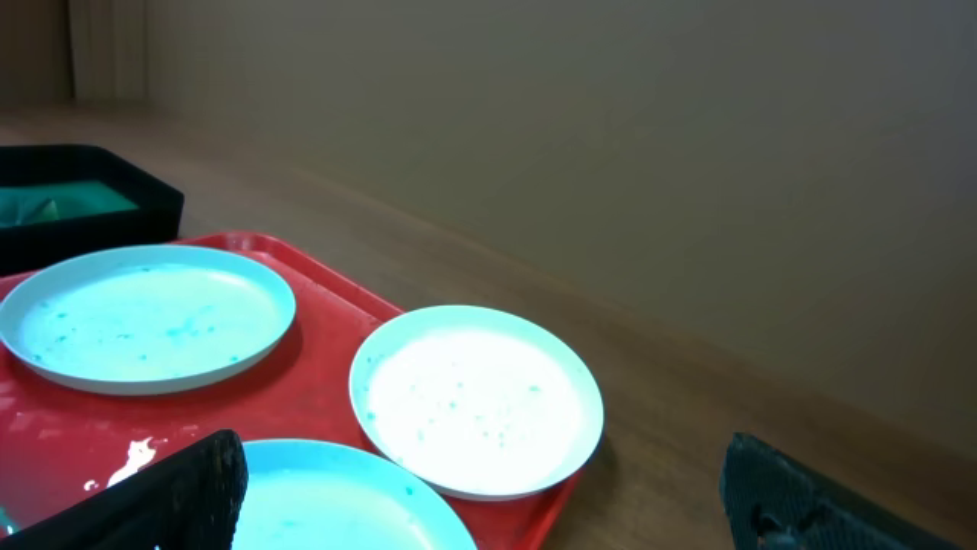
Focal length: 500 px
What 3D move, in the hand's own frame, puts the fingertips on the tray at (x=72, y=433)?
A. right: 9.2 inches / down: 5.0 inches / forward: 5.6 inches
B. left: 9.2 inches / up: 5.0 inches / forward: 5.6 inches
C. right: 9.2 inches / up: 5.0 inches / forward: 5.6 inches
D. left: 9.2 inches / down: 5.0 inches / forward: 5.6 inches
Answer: D. left: 9.2 inches / down: 5.0 inches / forward: 5.6 inches
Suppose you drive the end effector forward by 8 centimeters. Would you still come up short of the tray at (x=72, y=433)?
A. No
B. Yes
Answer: B. Yes
